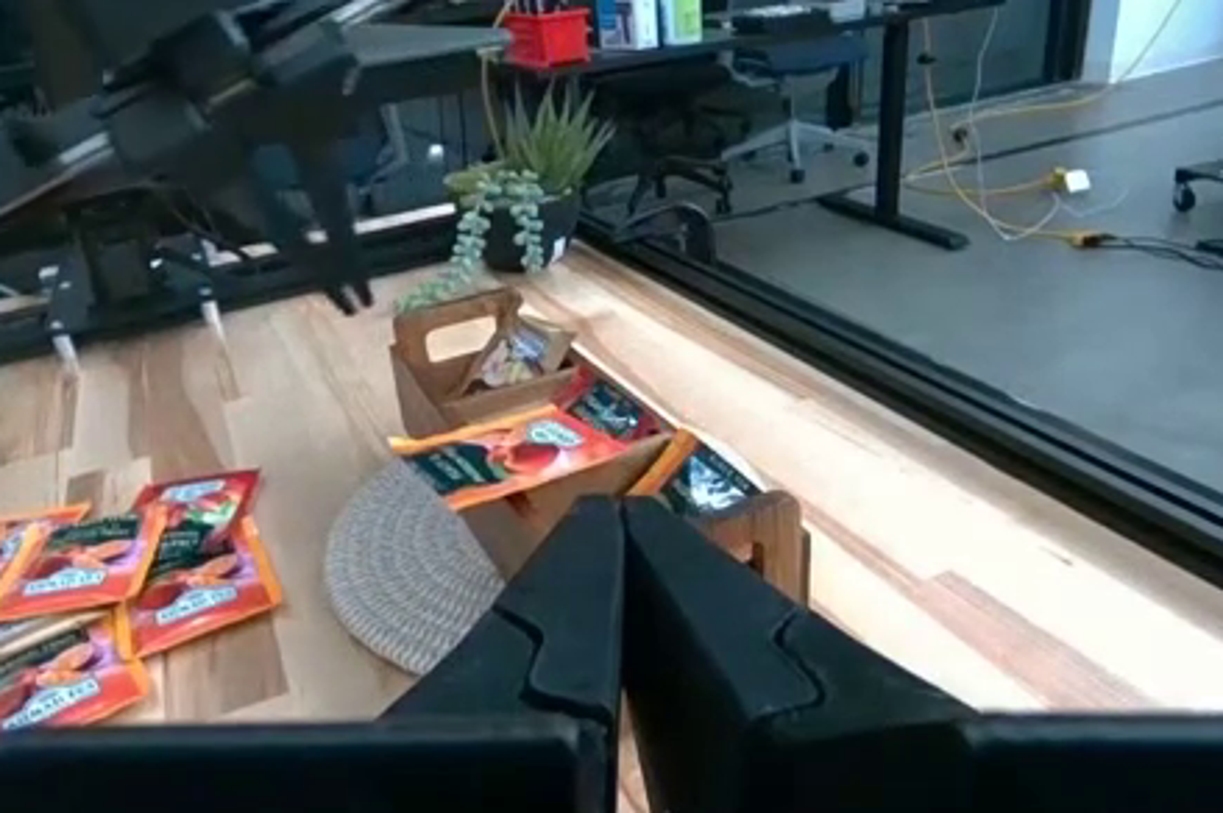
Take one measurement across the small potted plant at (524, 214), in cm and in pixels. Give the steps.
Physical size: about 10.4 cm
Edge pixels: (448, 184), (569, 233)
Size in pixels = sqrt((569 - 448)^2 + (233 - 184)^2) = 131 px
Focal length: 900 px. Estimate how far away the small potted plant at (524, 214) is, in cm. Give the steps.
Distance from the camera = focal length * physical size / size in pixels = 900 * 10.4 / 131 = 71.5 cm
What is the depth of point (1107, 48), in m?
4.88
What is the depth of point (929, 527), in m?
0.38
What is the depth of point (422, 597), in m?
0.36
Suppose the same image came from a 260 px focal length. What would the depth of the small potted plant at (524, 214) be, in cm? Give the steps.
Distance from the camera = focal length * physical size / size in pixels = 260 * 10.4 / 131 = 20.6 cm
